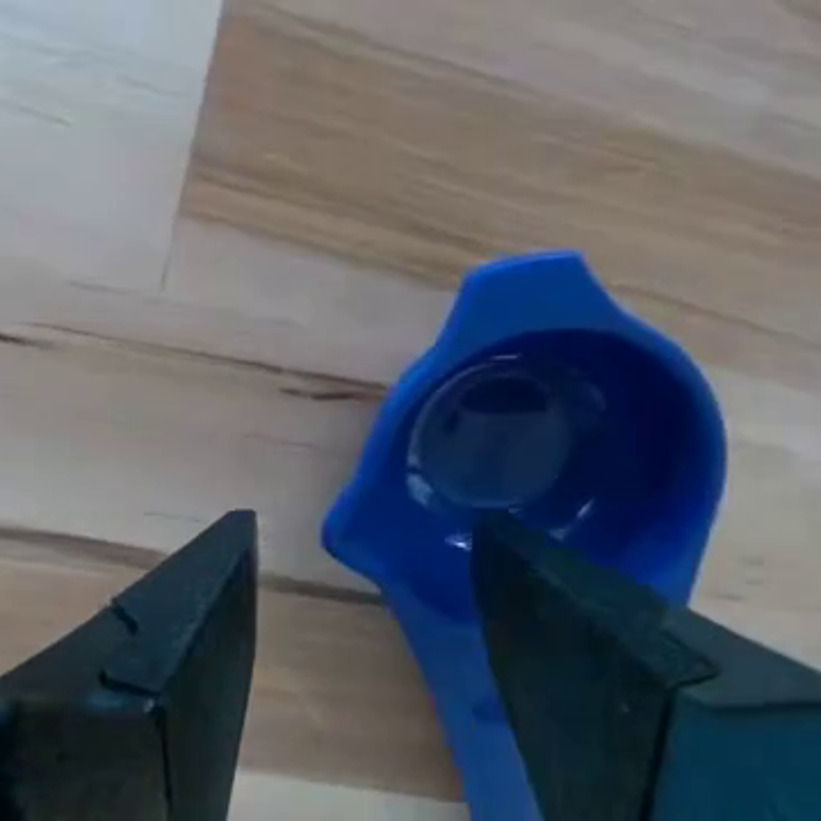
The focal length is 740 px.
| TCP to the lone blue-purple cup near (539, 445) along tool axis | 1.7cm |
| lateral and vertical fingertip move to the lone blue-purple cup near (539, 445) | right: 2.8cm; up: 0.8cm |
